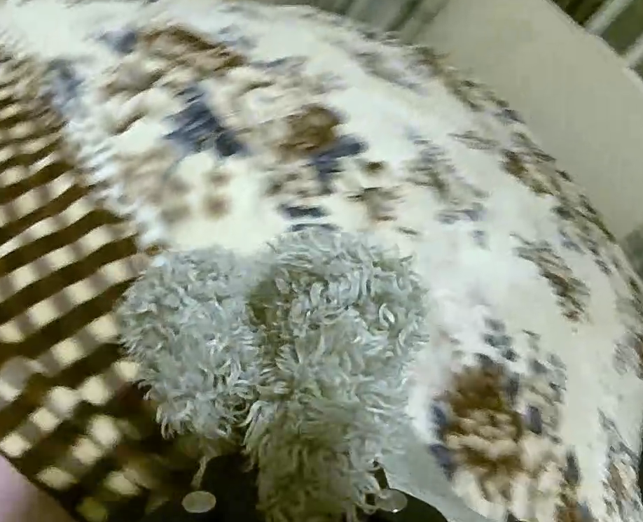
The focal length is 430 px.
Depth of the point at (29, 73) from the viewer (mm)? Leave out the unit. Answer: 311
Compute the depth of the floral blanket at (356, 124) in camera coordinates. [mm] Leave out the unit. Answer: 562
Quick one: the point at (508, 488) nearer the lens than the point at (162, 80)? (yes/no) Answer: Yes.
